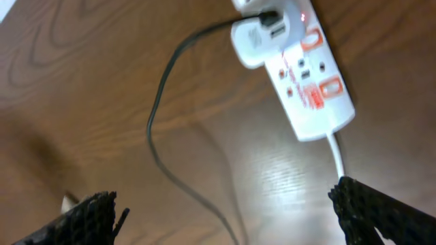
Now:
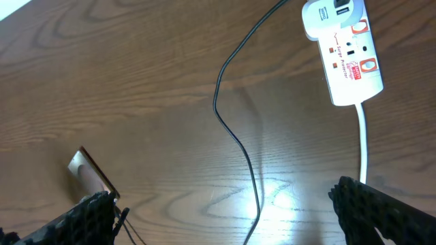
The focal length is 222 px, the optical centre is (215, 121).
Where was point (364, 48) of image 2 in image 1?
[322, 67]
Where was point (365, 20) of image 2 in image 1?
[317, 28]
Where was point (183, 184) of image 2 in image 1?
[166, 223]
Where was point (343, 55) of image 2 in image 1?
[296, 80]
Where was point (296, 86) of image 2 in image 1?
[255, 115]
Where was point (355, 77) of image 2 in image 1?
[317, 107]
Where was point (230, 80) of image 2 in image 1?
[182, 115]
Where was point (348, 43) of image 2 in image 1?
[301, 63]
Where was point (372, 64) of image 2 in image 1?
[336, 85]
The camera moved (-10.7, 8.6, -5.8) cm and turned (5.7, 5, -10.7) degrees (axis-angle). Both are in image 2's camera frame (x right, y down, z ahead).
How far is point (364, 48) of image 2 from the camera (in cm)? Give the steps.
In image 1: (322, 67)
Lens distortion: small
With the camera's turn undone = (322, 67) rotated by (-5.7, -5, 10.7) degrees = (303, 109)
Disparity in x = 303 - 364 = -61 px
Pixels from centre = 303 - 215 = 88 px
Depth = (focal length * move right - pixels from centre * move ahead) / disparity = (222 * (-10.7) - 88 * (-5.8)) / (-61) = (-2375.4 - (-510.4)) / (-61) = -1865 / (-61) = 30.6 cm
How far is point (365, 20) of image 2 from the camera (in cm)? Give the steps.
In image 1: (317, 28)
Lens distortion: small
With the camera's turn undone = (317, 28) rotated by (-5.7, -5, 10.7) degrees = (304, 73)
Disparity in x = 304 - 365 = -61 px
Pixels from centre = 304 - 215 = 89 px
Depth = (focal length * move right - pixels from centre * move ahead) / disparity = (222 * (-10.7) - 89 * (-5.8)) / (-61) = (-2375.4 - (-516.2)) / (-61) = -1859.2 / (-61) = 30.5 cm
